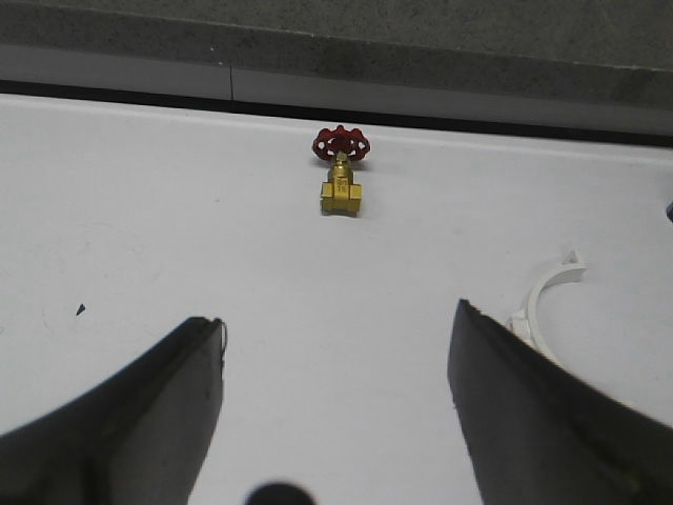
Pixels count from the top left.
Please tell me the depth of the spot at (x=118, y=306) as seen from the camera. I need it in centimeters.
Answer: 38 centimeters
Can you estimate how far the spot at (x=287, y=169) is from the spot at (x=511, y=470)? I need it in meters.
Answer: 0.41 meters
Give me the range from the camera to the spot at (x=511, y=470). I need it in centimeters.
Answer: 9 centimeters
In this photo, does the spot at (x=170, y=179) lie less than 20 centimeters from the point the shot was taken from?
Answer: No
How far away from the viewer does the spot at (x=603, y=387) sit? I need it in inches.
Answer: 15 inches
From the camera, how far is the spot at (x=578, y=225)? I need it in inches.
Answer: 19 inches
